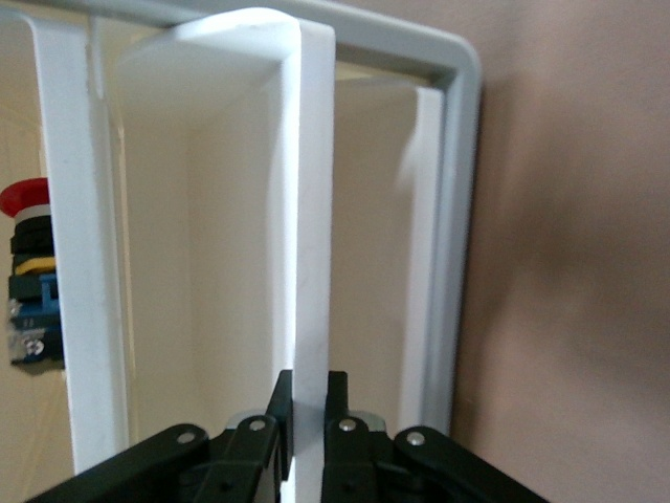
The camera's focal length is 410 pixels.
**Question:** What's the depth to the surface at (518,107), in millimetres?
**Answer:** 162mm.

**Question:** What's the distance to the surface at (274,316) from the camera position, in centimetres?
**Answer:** 18.2cm.

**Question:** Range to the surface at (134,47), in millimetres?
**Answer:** 140mm.

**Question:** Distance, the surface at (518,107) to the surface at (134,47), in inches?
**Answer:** 5.7in.

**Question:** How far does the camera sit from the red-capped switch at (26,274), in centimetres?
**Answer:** 15.5cm.

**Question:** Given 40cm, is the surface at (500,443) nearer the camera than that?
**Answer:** Yes.

